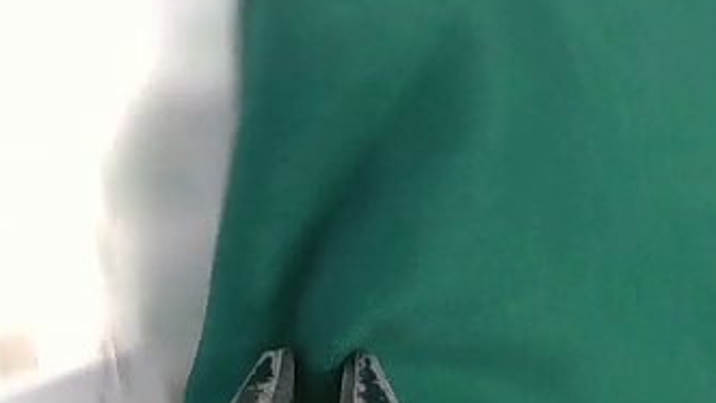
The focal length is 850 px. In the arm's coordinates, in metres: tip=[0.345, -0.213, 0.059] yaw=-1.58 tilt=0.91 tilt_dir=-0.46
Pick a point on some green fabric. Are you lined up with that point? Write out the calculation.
Green fabric: pixel (669, 196)
Spot straight below the gripper: (277, 344)
Offset right in the image ~ 0.107 m
Offset up in the image ~ 0.028 m
Image right, in the arm's axes = (cos(yaw), sin(yaw)) = (cos(-1.58), sin(-1.58)) = (-0.009, -1.000)
Image up, in the arm's axes = (-sin(yaw), cos(yaw)) = (1.000, -0.009)
Move = offset right * image right + offset up * image up = 0.107 * (-0.009, -1.000) + 0.028 * (1.000, -0.009) = (0.027, -0.107) m
Goal = tip + move = (0.345, -0.213) + (0.027, -0.107) = (0.372, -0.320) m
Distance to move = sqrt(0.027**2 + (-0.107)**2) = 0.110 m
Lined up (within 0.02 m)? 0.110 >= 0.02, so no
